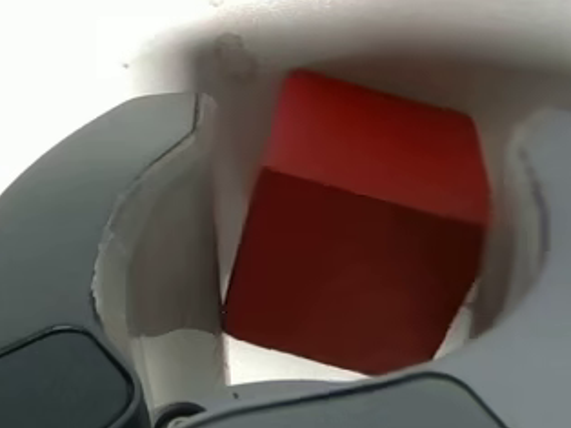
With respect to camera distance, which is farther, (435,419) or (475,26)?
(475,26)

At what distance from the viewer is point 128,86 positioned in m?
0.15

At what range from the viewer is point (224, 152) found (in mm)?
160

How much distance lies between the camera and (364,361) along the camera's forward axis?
0.422 ft

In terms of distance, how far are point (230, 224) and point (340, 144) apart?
54 mm

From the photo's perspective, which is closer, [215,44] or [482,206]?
[482,206]

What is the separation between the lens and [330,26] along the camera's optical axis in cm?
13.9

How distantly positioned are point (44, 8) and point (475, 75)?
0.09 meters

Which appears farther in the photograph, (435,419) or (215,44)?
(215,44)

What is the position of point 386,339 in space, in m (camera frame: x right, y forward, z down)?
(0.017, 0.126, 0.021)

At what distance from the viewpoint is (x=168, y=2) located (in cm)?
13.9

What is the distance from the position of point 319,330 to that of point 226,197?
1.99 inches

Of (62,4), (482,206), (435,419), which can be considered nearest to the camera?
(435,419)

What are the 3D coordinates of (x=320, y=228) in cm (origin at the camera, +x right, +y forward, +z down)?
(0.5, 11.7, 0.2)

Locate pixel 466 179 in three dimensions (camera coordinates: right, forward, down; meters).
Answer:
(0.030, 0.124, -0.006)

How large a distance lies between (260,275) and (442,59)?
5.7 cm

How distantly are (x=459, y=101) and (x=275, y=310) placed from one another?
58mm

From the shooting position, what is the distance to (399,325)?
0.12m

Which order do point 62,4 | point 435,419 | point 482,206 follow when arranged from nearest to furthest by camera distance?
point 435,419, point 482,206, point 62,4

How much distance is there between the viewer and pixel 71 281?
0.08 m

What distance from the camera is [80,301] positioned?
0.252 ft

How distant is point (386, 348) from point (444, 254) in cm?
2.1

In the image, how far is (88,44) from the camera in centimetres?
14.7
